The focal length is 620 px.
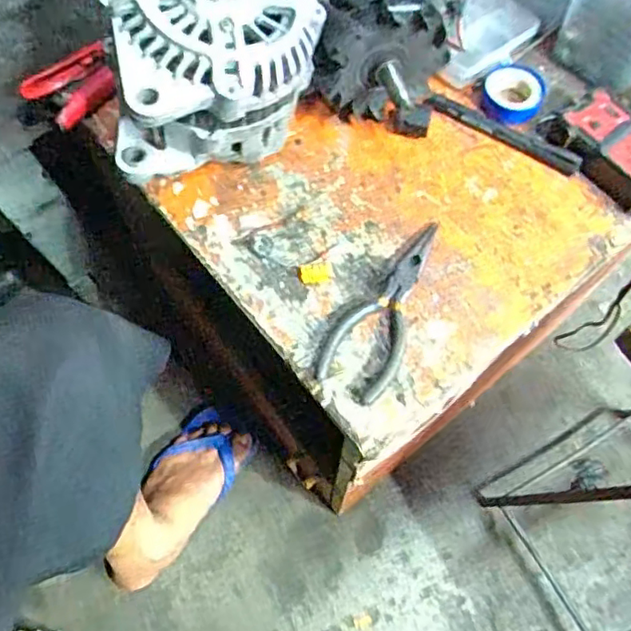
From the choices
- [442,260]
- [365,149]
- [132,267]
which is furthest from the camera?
[132,267]

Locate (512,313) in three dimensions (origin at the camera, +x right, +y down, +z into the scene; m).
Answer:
(0.145, -0.001, 0.454)

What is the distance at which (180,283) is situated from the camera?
0.816 metres

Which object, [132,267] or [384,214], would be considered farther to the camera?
[132,267]

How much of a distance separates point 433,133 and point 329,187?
0.103 meters

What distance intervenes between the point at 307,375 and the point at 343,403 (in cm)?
3.2

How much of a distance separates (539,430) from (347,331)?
23.17 inches

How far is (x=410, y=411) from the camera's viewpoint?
42.3cm

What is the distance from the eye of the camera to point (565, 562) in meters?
0.849

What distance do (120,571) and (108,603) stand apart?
0.450ft

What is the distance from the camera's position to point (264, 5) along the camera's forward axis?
411 mm

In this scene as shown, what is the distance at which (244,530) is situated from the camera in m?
0.861

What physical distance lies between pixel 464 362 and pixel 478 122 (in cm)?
21.5

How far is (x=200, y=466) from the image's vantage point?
0.843 metres

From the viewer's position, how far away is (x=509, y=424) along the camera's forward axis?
3.021 ft

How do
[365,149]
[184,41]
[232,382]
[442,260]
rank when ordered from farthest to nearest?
[232,382] → [365,149] → [442,260] → [184,41]

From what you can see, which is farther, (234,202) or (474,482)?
(474,482)

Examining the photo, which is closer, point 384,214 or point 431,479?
point 384,214

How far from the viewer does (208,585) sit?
83.1 centimetres

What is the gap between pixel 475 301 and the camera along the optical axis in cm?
45.7

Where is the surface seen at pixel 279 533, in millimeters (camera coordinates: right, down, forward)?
(-50, 304, 858)

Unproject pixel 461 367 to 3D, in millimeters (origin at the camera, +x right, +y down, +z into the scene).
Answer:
(103, 37, 436)

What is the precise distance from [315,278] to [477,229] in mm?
134
